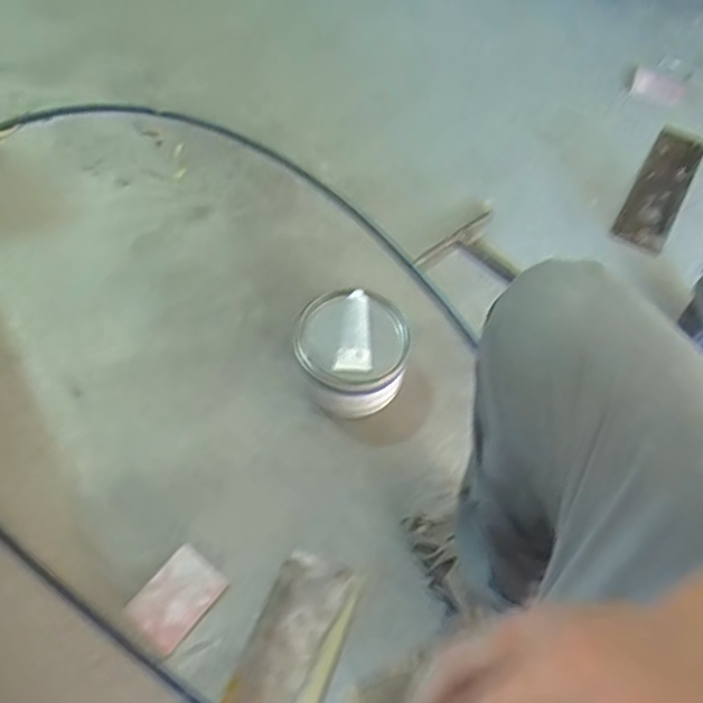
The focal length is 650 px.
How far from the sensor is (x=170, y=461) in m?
0.837

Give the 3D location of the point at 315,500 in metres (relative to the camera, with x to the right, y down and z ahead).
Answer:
(-0.047, 0.192, 0.831)

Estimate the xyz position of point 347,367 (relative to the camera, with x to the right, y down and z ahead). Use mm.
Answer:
(-5, 21, 834)

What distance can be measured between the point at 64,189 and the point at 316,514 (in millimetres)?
646

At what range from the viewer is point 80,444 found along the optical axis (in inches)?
32.99

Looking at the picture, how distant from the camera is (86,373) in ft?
2.910

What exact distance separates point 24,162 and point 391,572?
0.857 m

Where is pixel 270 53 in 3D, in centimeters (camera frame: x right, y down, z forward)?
(-14.3, -52.5, 113.9)

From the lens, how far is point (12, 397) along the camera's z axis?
2.854ft

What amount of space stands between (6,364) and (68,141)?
424mm

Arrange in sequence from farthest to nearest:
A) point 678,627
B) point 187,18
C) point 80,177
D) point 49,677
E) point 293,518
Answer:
point 187,18 → point 80,177 → point 293,518 → point 49,677 → point 678,627

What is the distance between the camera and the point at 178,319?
3.089 feet

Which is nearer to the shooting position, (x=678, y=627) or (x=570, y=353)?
(x=678, y=627)

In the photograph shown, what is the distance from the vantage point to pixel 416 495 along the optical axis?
2.606ft

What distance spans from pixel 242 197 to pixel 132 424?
44.4 cm

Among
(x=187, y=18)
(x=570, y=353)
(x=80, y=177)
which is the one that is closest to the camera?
(x=570, y=353)

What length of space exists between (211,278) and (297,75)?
420mm

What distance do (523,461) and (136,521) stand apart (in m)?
0.533

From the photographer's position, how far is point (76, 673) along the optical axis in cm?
70.8

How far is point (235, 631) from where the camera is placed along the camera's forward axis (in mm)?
742

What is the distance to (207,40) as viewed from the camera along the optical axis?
3.935 ft

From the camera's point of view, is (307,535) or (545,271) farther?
(307,535)

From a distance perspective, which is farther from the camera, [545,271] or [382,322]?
[382,322]
